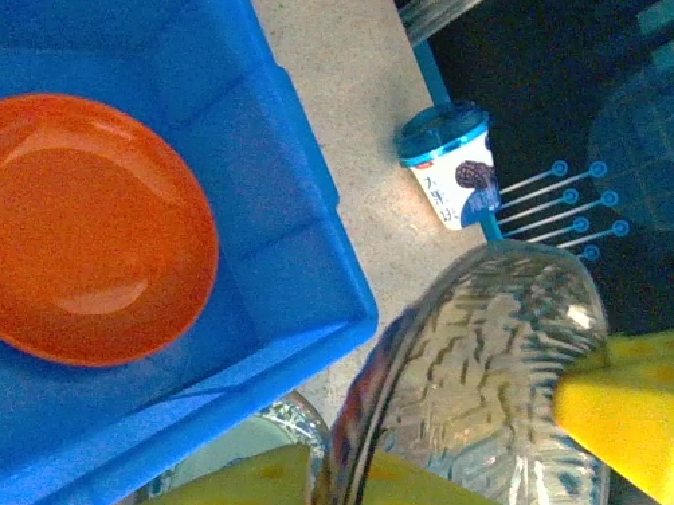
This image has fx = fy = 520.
Question: If the camera were level and pointing due north, would the blue plastic bin at (x=10, y=445) be toward the west or east?
[1] west
[2] east
Answer: [1]

Question: If the blue plastic bin at (x=10, y=445) were knocked straight sideways toward the farther of the photo's left and right edges, which edge would it head for, right or left?
[1] left
[2] right
Answer: [2]

